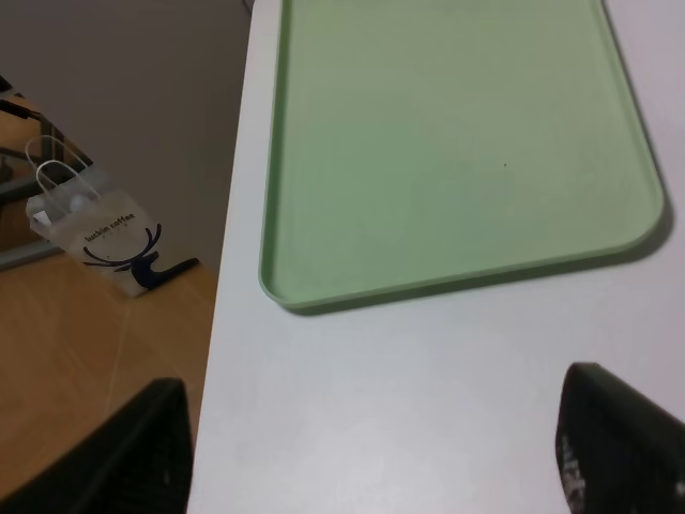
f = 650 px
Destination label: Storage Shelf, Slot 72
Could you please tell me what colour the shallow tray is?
The shallow tray is pale green.
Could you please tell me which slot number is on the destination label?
Slot 72
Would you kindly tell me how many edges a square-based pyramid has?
A square-based pyramid has eight edges.
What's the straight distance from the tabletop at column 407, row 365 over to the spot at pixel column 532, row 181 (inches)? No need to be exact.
6 inches
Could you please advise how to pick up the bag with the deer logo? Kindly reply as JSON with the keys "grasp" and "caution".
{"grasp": "Lift it gently by its looped handles", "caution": "Keep it upright in case something inside could spill"}
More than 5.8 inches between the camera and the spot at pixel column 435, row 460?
yes
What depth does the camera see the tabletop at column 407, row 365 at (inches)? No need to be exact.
16 inches
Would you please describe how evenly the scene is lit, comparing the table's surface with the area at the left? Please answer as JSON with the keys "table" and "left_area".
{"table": "brightly lit", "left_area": "dimmer and more shadowed"}
